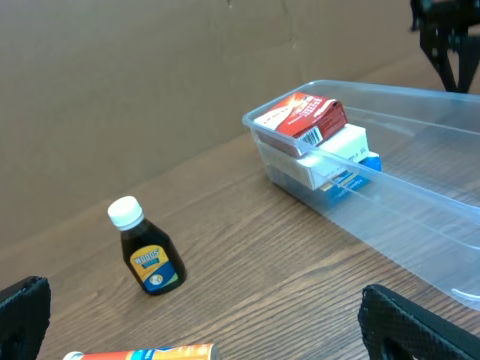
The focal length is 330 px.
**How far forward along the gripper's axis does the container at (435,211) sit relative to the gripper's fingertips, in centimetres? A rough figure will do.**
11 centimetres

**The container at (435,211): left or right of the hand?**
right

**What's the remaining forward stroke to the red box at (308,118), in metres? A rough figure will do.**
0.27 metres

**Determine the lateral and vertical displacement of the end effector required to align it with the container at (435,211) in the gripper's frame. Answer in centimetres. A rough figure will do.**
15 centimetres to the right, then 4 centimetres down

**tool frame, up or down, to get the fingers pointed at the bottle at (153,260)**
down

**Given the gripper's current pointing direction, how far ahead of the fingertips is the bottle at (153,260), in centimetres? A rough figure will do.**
19 centimetres

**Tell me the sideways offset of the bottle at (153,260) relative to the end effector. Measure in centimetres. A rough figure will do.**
5 centimetres to the left

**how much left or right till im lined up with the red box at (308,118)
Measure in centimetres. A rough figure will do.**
11 centimetres to the right

